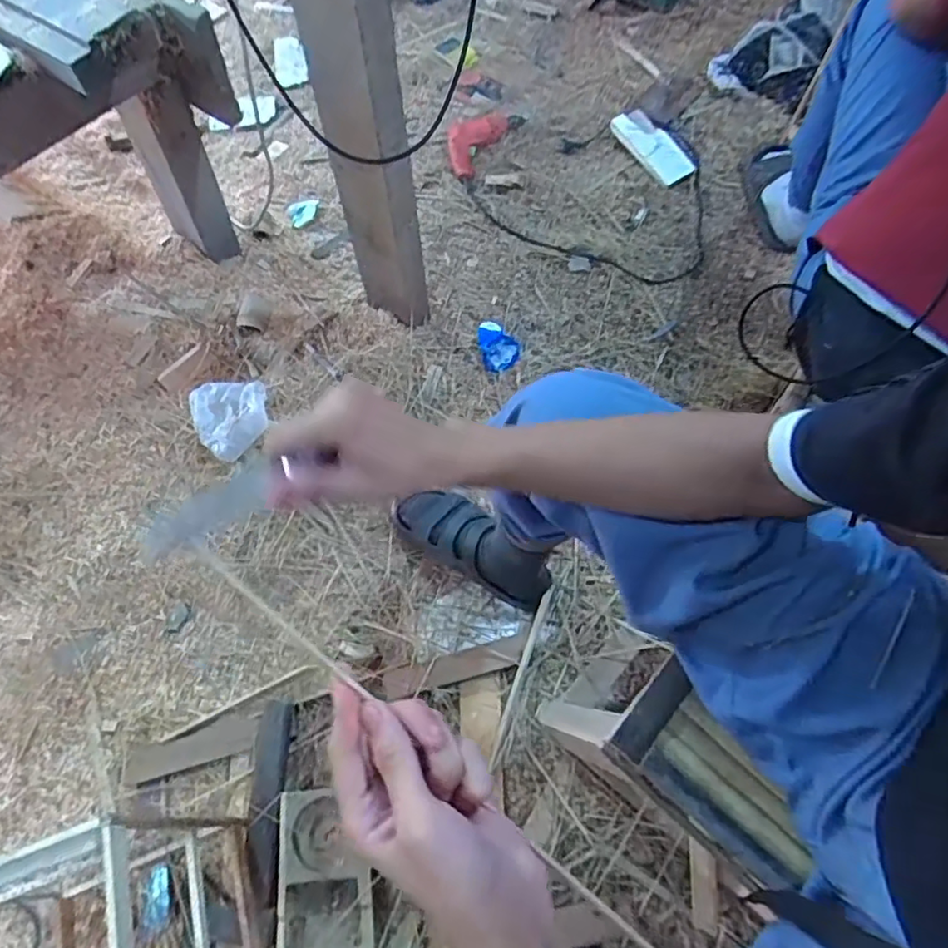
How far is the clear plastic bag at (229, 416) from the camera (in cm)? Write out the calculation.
Edge pixels: (191, 421), (270, 421)
Real size: about 14.2 cm
Size in the image = 270 - 191 = 79 px
Focal length: about 610 px
Distance = focal length * real size / size in the image = 610 * 14.2 / 79 = 109.6 cm
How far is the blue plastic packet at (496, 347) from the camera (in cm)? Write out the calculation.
Edge pixels: (497, 323), (497, 374)
Real size: about 9.7 cm
Size in the image = 374 - 323 = 51 px
Distance = focal length * real size / size in the image = 610 * 9.7 / 51 = 116.0 cm
